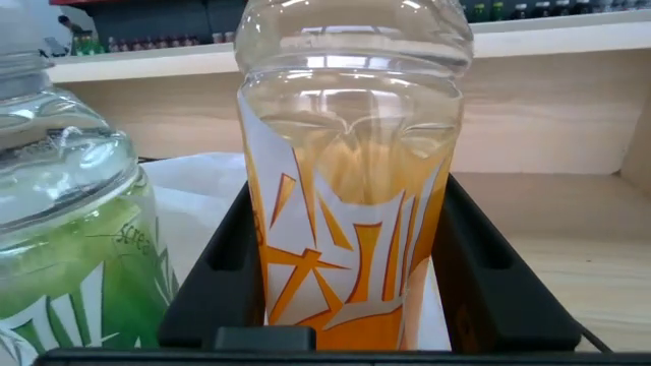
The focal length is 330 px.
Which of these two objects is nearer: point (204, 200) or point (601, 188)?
point (204, 200)

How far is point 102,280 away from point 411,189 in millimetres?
105

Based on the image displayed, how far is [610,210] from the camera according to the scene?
1.097 feet

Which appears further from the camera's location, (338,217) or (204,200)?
(204,200)

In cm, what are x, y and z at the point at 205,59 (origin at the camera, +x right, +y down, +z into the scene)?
(-11.0, -11.8, 31.4)

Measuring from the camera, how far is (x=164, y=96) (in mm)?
458

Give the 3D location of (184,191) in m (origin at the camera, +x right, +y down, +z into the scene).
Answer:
(-0.095, 0.006, 0.229)

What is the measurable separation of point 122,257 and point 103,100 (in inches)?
18.16

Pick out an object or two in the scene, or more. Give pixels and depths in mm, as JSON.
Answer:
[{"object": "green bottle", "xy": [71, 234], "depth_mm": 98}, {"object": "orange bottle", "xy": [351, 203], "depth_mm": 74}]

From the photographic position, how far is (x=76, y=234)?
0.099m

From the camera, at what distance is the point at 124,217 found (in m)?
0.114

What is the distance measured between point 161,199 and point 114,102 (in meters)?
0.354

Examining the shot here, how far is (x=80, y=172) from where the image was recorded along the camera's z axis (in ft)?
0.327

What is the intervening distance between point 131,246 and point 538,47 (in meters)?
0.301

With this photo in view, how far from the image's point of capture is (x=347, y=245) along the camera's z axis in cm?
7.7

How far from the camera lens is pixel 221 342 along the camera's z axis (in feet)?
0.197

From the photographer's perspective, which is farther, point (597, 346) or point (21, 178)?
point (597, 346)

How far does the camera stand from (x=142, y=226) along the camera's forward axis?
125 mm
